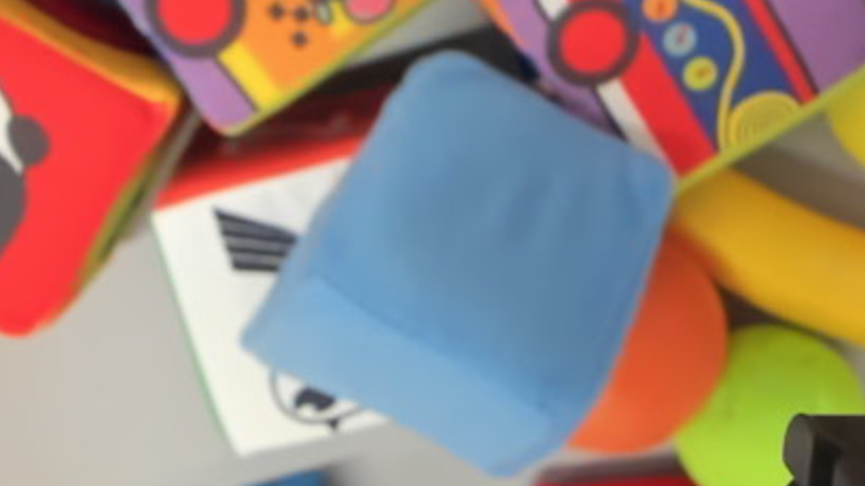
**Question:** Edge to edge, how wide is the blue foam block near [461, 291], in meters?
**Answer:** Just about 0.075 m.

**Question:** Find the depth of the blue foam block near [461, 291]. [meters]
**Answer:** It's roughly 0.244 m from the lens.

